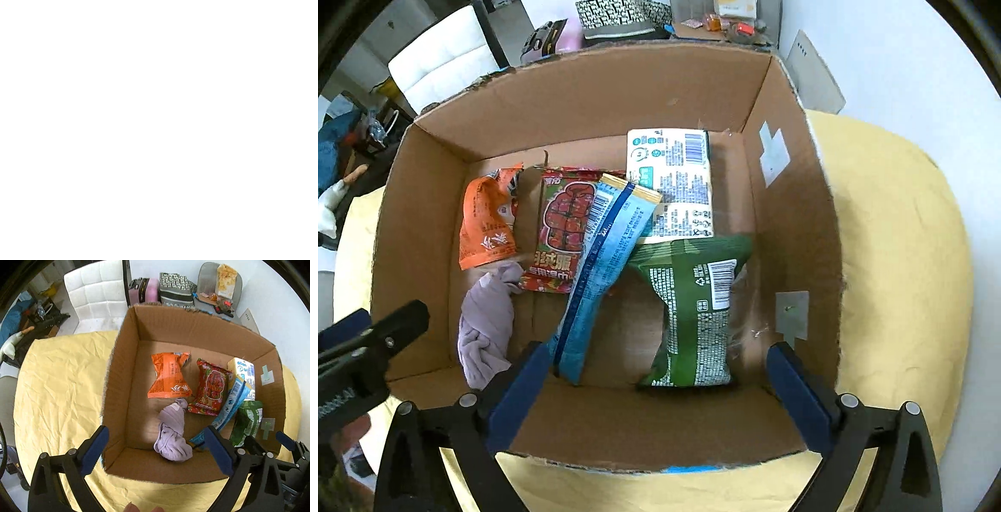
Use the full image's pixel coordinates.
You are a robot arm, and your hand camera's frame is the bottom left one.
The crumpled lilac cloth at (172, 432) appears at a camera distance of 176 mm.
The distance from the camera to the blue packet at (230, 403) is 183 mm.
Along the camera's viewing axis, the red packet at (211, 388) is 218 mm out.
